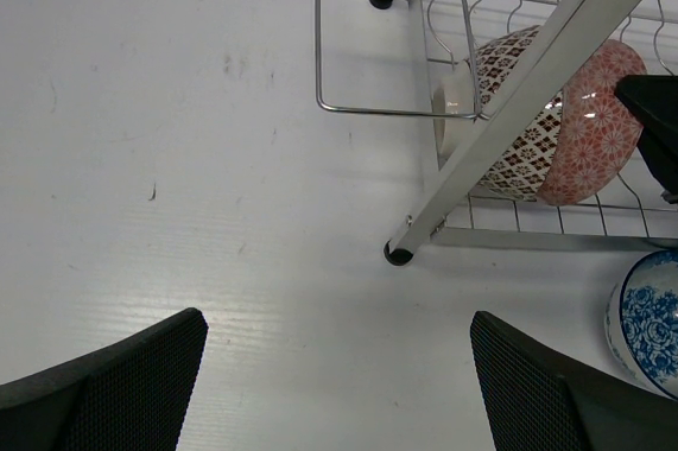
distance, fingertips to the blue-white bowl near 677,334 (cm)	36.1
